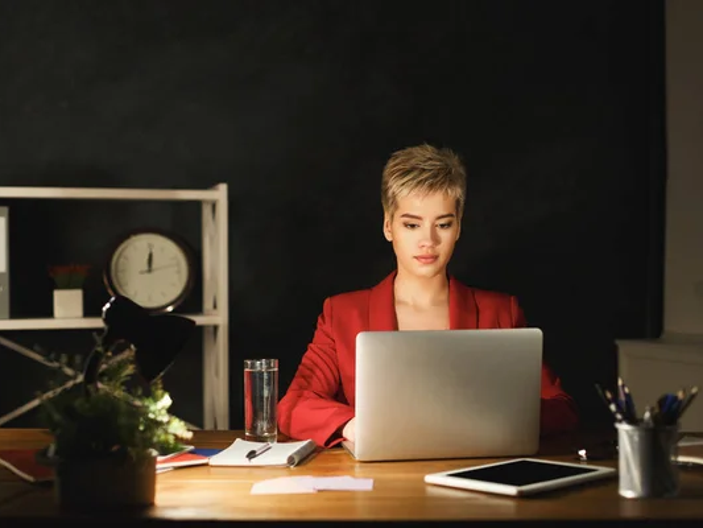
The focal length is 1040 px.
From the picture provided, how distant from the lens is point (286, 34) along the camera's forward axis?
3.72m

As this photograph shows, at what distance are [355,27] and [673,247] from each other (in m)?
1.42

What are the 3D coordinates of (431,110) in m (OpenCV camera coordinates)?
(0.30, -0.57, 3.83)

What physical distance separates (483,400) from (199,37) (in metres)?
2.14

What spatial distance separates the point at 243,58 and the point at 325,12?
344 millimetres

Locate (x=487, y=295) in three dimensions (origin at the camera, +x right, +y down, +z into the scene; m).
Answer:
(0.36, 0.08, 2.73)

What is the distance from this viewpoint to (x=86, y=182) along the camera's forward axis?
11.7 feet

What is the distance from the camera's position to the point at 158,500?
1.73m

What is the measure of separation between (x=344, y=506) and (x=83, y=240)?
217 centimetres

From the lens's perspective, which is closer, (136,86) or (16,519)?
(16,519)

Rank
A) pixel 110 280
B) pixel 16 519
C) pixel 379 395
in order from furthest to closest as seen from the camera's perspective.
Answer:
pixel 110 280
pixel 379 395
pixel 16 519

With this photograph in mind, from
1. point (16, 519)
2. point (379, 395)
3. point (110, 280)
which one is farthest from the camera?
point (110, 280)

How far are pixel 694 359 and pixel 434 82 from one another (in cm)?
135

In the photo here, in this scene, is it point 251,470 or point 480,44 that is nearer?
point 251,470

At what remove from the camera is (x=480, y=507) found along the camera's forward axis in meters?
1.64

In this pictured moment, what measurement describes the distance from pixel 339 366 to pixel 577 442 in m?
0.68

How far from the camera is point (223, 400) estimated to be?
3.39 meters

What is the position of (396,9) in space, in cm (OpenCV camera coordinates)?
(16, -93, 381)

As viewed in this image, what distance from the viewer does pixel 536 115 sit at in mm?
3912

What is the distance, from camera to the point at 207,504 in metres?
1.68

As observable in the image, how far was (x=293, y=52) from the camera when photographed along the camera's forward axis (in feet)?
12.2

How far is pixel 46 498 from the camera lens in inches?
67.9

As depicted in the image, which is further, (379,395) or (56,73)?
(56,73)
